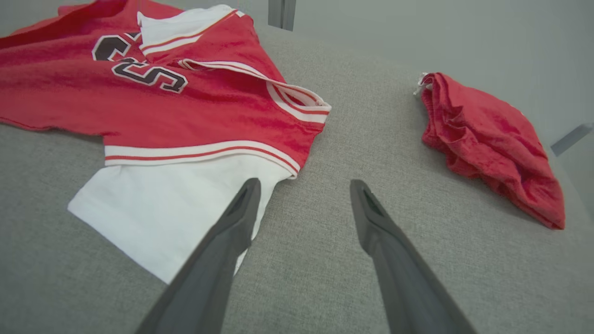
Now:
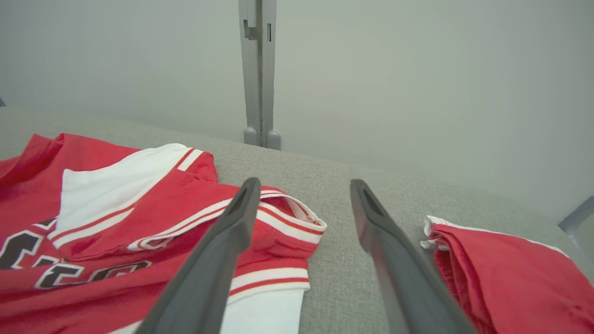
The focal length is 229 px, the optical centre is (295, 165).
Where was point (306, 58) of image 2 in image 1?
out of view
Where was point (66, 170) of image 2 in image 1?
[138, 13]
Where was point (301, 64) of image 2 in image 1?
out of view
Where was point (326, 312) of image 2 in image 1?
[340, 111]
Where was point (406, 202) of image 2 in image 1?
[408, 73]
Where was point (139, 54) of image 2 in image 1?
out of view
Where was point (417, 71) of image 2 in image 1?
out of view
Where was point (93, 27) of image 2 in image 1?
out of view
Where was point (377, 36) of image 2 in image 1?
out of view
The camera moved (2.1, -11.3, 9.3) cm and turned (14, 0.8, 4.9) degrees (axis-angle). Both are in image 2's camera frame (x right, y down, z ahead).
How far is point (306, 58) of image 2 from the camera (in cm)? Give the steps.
Match in image 1: out of view, so can't triangulate
Depth by eye: about 52.2 cm
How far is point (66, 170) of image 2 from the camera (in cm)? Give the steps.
Match in image 1: (138, 13)
Lens distortion: too large to triangulate
Depth by eye: about 23.7 cm
